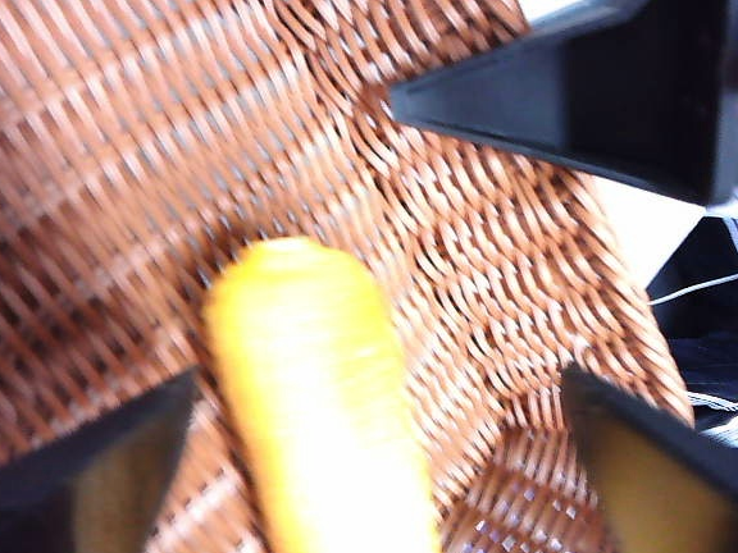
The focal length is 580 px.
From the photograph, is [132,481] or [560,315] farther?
[560,315]

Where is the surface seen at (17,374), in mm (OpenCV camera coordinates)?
(-99, 28, 168)

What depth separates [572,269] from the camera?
0.667ft

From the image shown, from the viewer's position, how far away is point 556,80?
15.9 cm

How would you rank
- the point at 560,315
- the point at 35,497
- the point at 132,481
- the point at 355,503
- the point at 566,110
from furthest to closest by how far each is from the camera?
the point at 560,315 > the point at 355,503 > the point at 566,110 > the point at 132,481 > the point at 35,497

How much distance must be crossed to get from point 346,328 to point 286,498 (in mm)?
58

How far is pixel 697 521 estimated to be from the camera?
8.6 centimetres

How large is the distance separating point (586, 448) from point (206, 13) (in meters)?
0.165

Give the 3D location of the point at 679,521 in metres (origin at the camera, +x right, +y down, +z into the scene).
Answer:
(0.048, 0.038, 0.090)

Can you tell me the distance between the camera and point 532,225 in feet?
0.658

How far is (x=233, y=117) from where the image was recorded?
189 millimetres

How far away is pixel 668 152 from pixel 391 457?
12.3cm

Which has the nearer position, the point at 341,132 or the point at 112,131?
the point at 112,131

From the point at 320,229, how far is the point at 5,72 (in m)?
0.102

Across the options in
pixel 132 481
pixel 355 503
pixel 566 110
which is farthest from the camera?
pixel 355 503

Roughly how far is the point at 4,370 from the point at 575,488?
0.654 feet

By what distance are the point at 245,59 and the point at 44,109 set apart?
61 millimetres

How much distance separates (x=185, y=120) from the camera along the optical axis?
0.186 metres

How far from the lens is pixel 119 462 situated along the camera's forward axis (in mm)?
99

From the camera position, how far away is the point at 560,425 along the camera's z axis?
23.4 centimetres

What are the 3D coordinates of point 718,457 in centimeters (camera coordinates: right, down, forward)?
(5.3, 2.7, 8.8)

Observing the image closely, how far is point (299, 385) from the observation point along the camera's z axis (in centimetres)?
18.0

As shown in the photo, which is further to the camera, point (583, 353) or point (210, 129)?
point (583, 353)
